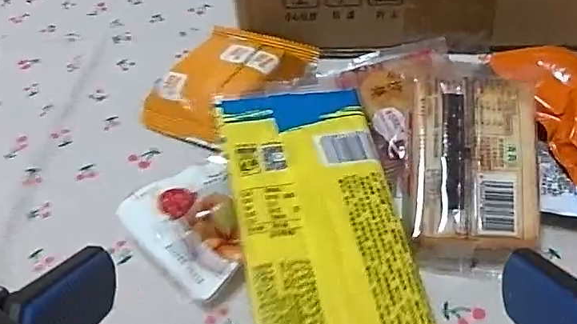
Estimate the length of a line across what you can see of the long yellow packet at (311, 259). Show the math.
Real size ≈ 6.3 cm
Opposite edges: (246, 272), (409, 242)
Size in the image = √((409 - 246)² + (272 - 242)²) = 166 px
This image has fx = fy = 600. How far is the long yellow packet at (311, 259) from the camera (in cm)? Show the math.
Distance from the camera = focal length × real size / size in the image = 600 × 6.3 / 166 = 22.8 cm
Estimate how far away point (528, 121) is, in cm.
25.2
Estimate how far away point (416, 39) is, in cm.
35.3
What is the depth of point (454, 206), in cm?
23.5
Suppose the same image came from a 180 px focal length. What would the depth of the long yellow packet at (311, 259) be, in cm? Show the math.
Distance from the camera = focal length × real size / size in the image = 180 × 6.3 / 166 = 6.8 cm
